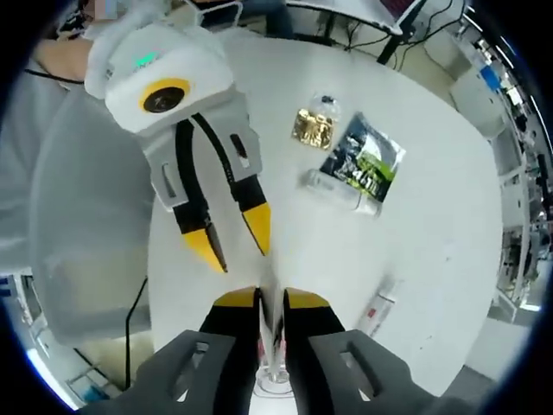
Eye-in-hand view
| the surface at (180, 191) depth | 4.8 in |
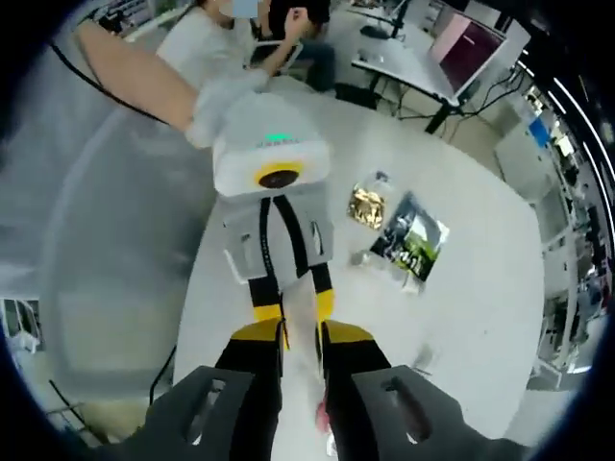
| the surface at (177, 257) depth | 11.1 in |
